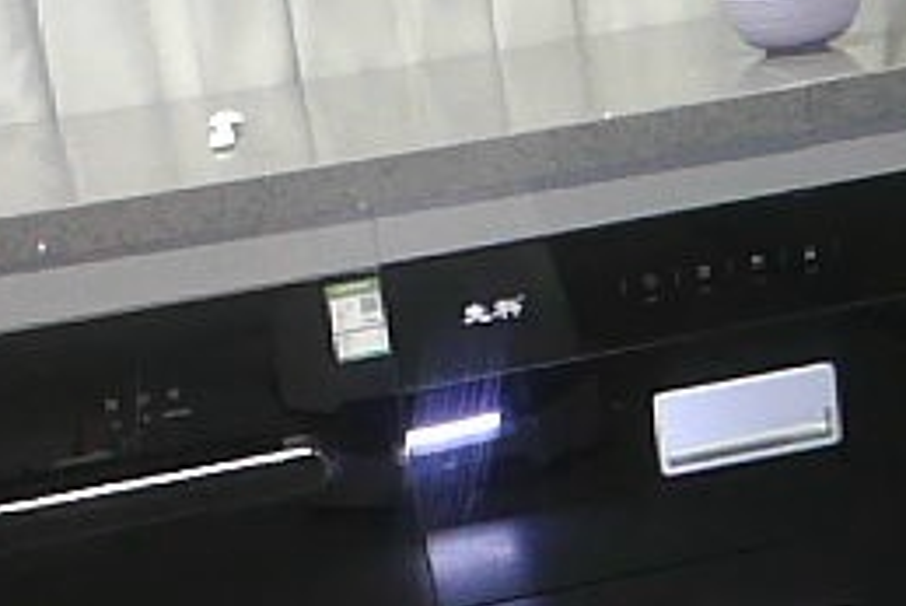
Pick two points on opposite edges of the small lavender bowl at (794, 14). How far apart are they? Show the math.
Real span ≈ 11.5 cm
Opposite edges: (732, 23), (860, 5)
Span in the image = √((860 − 732)² + (23 − 5)²) = 129 px
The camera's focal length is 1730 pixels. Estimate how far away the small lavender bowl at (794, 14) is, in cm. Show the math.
Distance from the camera = focal length × real span / span in the image = 1730 × 11.5 / 129 = 154.2 cm
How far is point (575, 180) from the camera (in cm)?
141.0
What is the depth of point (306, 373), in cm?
141.8
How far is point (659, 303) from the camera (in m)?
1.461
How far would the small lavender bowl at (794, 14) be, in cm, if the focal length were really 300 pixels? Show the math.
Distance from the camera = focal length × real span / span in the image = 300 × 11.5 / 129 = 26.7 cm
